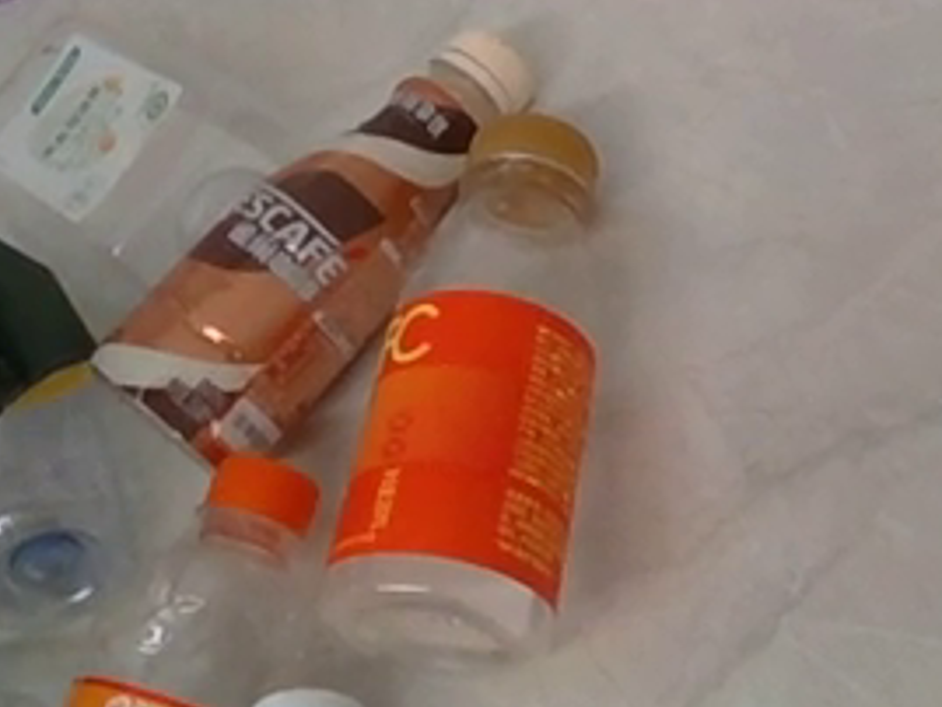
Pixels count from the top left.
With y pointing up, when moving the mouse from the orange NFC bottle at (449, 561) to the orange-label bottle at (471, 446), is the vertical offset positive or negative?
positive
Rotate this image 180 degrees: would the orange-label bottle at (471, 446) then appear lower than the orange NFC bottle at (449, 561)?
yes
